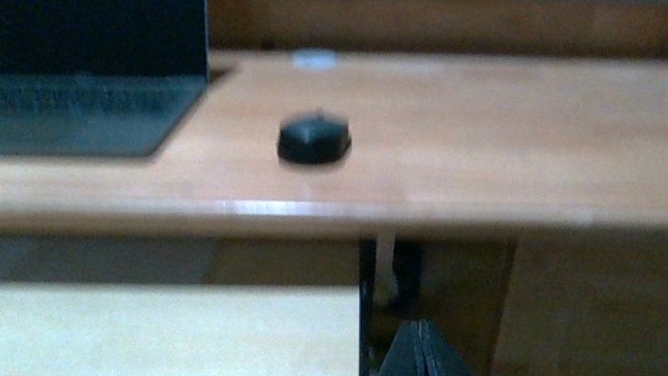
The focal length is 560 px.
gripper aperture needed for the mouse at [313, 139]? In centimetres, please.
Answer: 6.5 centimeters
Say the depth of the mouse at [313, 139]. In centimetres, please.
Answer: 46.7 centimeters
